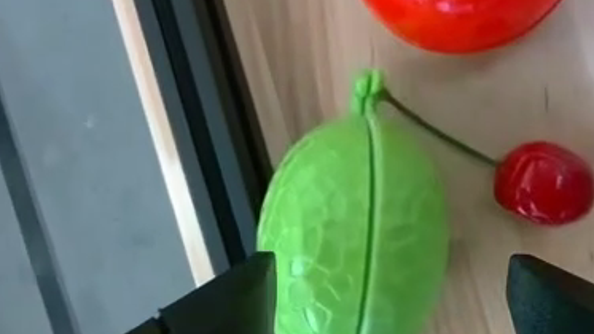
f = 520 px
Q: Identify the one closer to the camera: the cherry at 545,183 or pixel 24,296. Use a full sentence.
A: Of the cherry at 545,183 and pixel 24,296, the one in front from the camera's view is the cherry at 545,183.
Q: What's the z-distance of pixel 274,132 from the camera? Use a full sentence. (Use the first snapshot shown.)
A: In camera coordinates, pixel 274,132 has a depth of 16.8 centimeters.
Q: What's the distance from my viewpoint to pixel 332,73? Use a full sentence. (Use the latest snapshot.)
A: Looking through the camera, pixel 332,73 is about 15.9 centimeters away.
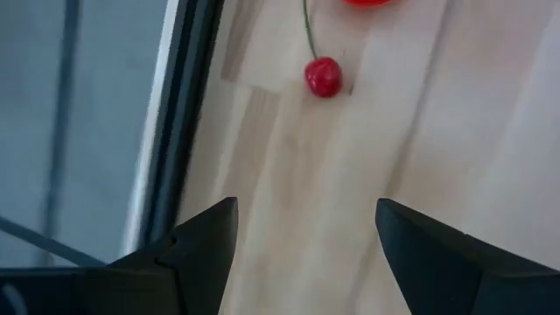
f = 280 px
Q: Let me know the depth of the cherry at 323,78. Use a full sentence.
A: The cherry at 323,78 has a depth from the camera of 16.0 centimeters.
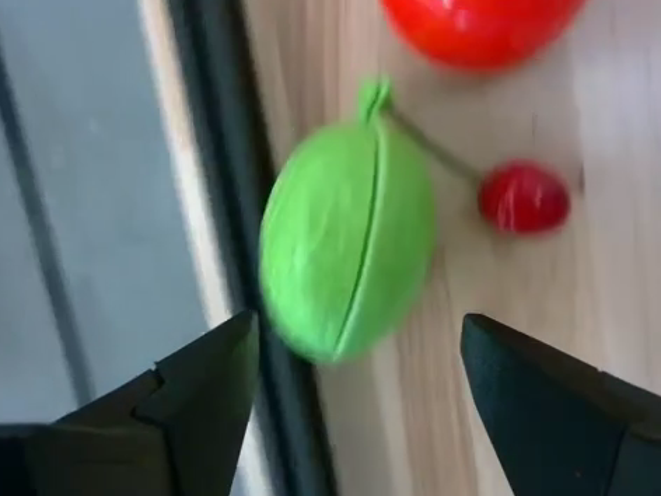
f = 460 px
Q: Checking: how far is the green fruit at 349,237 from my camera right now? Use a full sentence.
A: Measured from the camera, the green fruit at 349,237 is 11.5 centimeters away.
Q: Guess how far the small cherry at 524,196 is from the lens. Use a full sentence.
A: The distance between the lens and the small cherry at 524,196 is 12.6 centimeters.
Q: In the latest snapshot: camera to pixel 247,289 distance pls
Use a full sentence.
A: The camera sees pixel 247,289 at a depth of 16.5 centimeters.
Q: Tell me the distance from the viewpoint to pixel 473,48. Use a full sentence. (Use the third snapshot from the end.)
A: The estimated depth of pixel 473,48 from the camera is 11.8 centimeters.
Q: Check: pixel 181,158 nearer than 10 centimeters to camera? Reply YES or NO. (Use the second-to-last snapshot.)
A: NO
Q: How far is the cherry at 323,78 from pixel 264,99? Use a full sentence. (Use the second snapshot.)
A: The estimated distance from pixel 264,99 to the cherry at 323,78 is 4.5 centimeters.
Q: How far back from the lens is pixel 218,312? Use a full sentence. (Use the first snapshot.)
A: From the lens, pixel 218,312 is about 7.7 centimeters away.
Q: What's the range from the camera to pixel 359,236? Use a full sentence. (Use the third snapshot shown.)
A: From where the picture was taken, pixel 359,236 is about 11.5 centimeters away.
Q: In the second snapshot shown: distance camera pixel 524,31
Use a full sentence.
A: The image puts pixel 524,31 at a depth of 15.2 centimeters.
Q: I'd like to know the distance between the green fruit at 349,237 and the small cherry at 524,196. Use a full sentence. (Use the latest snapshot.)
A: The green fruit at 349,237 and the small cherry at 524,196 are 5.1 centimeters apart.
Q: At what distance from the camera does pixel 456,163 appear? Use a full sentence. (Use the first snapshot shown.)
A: Relative to the camera, pixel 456,163 sits at a depth of 14.5 centimeters.
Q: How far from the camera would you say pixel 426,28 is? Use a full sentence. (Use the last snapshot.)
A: The estimated depth of pixel 426,28 from the camera is 11.2 centimeters.
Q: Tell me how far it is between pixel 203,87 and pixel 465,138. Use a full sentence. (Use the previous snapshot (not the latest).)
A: The actual distance between pixel 203,87 and pixel 465,138 is close to 16.9 centimeters.
